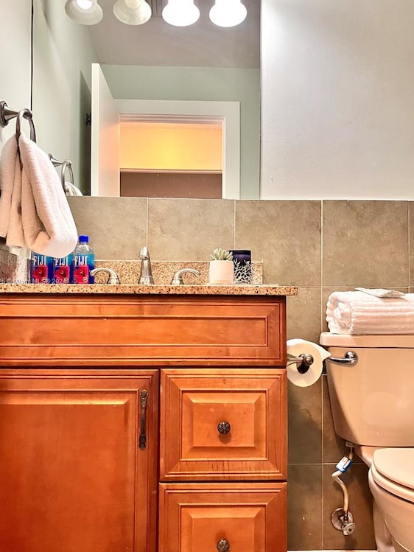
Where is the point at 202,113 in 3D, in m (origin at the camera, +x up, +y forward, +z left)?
(0.60, 1.74, 0.02)

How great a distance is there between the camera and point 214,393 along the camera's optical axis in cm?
111

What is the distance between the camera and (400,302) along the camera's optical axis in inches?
57.3

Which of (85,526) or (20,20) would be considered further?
(20,20)

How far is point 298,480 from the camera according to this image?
1621 millimetres

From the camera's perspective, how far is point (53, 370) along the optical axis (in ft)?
3.62

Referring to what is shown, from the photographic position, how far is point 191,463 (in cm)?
110

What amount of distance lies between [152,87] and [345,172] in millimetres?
790

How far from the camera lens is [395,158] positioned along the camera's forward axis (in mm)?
1759

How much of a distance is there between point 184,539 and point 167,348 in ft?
1.46

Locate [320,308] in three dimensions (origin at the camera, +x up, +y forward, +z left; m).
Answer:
(-0.12, 1.66, -0.41)

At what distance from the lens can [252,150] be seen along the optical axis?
5.70 ft

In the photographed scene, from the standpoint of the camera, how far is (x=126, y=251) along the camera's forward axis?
1.67 meters

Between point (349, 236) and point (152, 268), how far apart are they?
0.72 metres

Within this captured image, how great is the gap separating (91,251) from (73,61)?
737 millimetres

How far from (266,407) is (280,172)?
95cm

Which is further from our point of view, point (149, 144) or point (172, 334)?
point (149, 144)

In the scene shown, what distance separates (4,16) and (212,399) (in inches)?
52.4

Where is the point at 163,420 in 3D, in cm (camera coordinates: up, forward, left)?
(-34, 110, 10)

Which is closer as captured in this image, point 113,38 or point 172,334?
point 172,334

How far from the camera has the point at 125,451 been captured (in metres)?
1.10
